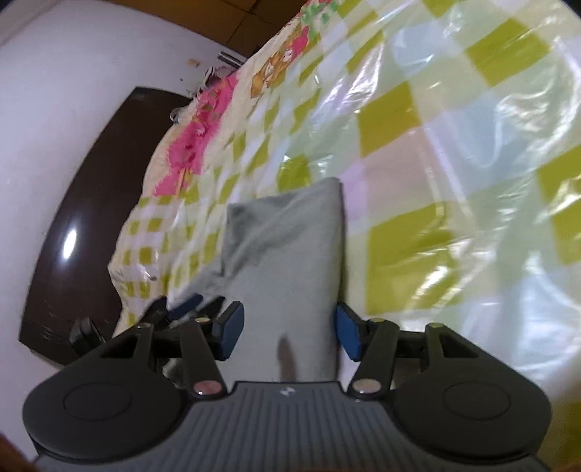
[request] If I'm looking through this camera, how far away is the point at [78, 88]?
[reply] Somewhere near 1102 millimetres.
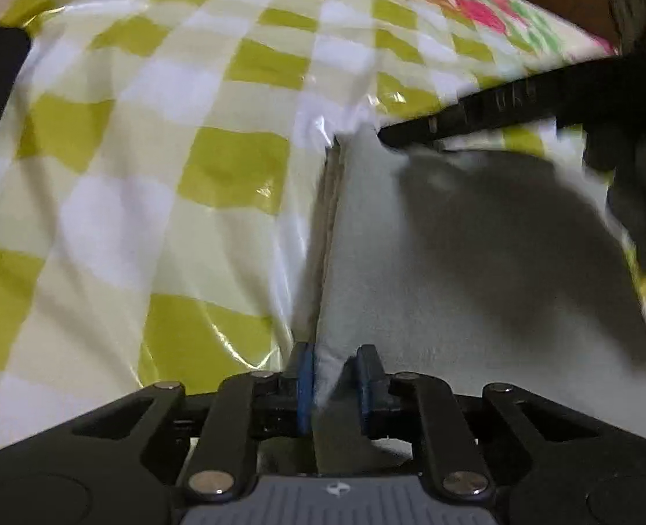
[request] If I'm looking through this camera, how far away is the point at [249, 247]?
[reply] Somewhere near 202 millimetres.
